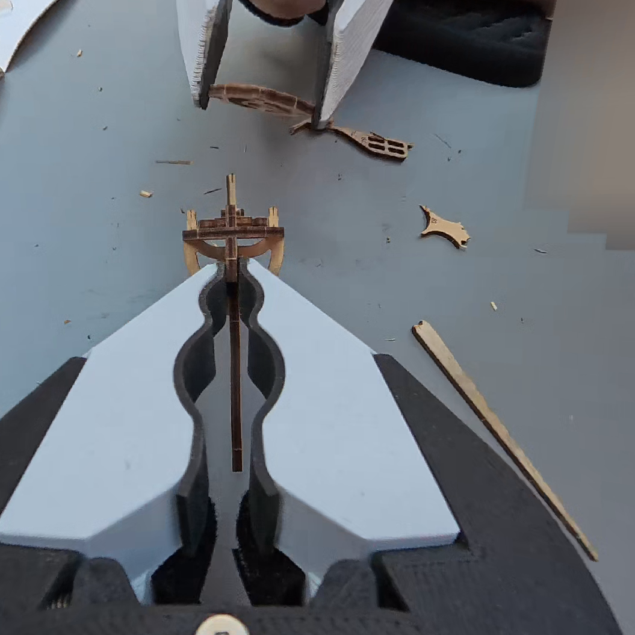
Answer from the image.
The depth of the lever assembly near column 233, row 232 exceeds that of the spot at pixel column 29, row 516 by 8.3 cm.
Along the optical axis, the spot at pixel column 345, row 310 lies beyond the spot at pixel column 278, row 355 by 11.4 cm.
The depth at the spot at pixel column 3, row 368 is 14.7 cm.
